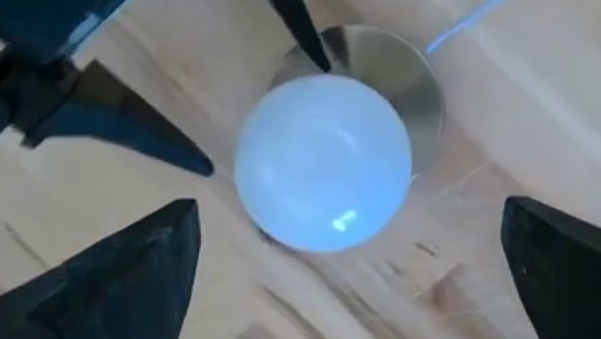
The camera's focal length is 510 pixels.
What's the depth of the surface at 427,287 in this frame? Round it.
32 cm
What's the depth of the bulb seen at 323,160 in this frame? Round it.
17 cm
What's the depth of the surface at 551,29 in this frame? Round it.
27 cm
